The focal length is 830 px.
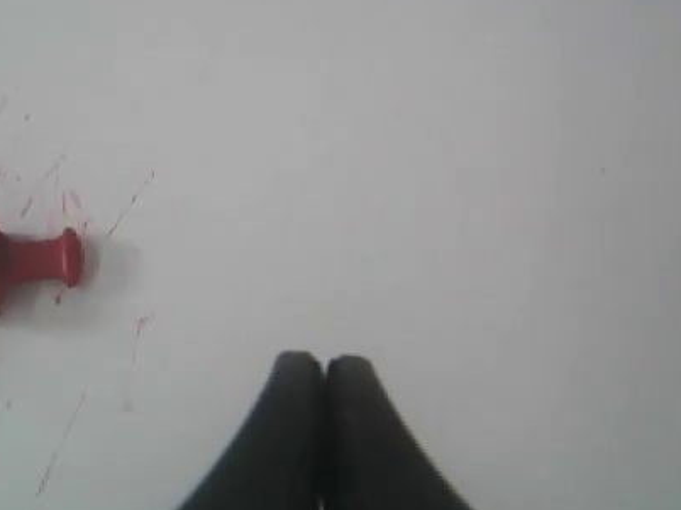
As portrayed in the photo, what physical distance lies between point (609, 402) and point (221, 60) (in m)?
0.246

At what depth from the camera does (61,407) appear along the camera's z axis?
35.2 cm

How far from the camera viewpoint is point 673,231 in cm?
38.8

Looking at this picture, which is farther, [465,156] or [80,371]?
[465,156]

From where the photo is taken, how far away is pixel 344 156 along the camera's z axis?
40.2 cm

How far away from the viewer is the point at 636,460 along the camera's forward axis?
346mm

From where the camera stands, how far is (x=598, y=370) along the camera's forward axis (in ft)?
1.185

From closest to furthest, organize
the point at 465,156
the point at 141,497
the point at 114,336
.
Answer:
the point at 141,497, the point at 114,336, the point at 465,156

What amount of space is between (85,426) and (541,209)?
0.734 ft

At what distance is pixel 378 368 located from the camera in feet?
1.184

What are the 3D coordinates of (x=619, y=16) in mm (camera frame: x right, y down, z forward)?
(146, -126, 438)

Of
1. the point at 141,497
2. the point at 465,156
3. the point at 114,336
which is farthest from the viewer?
the point at 465,156

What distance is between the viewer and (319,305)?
372mm

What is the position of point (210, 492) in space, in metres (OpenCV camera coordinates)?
(-0.013, 0.024, 0.086)

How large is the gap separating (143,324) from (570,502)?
0.192m

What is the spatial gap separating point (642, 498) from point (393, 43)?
243 mm

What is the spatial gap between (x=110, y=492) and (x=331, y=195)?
0.160 meters

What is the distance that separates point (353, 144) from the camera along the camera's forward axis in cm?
40.4

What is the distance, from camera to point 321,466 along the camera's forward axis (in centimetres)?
9.8

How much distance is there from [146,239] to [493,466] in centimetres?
18.1

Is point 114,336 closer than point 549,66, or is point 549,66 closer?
point 114,336

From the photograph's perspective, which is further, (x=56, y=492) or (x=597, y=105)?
(x=597, y=105)

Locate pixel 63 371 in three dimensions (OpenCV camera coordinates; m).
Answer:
(-0.118, 0.049, 0.358)
